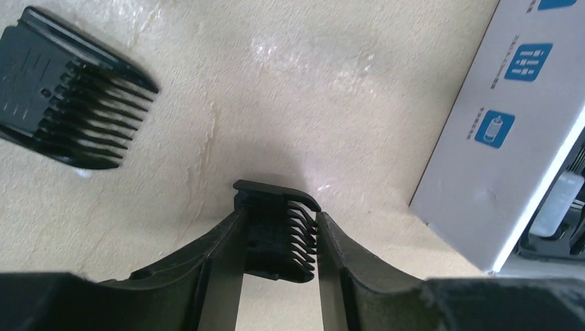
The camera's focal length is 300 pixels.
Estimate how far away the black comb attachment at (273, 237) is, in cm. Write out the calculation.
Real span ≈ 4.7 cm
Opposite edges: (269, 278), (278, 186)
Span in pixels = √((278 − 269)² + (278 − 186)²) = 92 px
Depth = focal length × real span / span in pixels = 300 × 4.7 / 92 = 15.3 cm
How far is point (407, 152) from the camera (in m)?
0.17
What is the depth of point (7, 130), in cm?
10.7
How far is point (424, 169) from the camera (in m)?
0.17
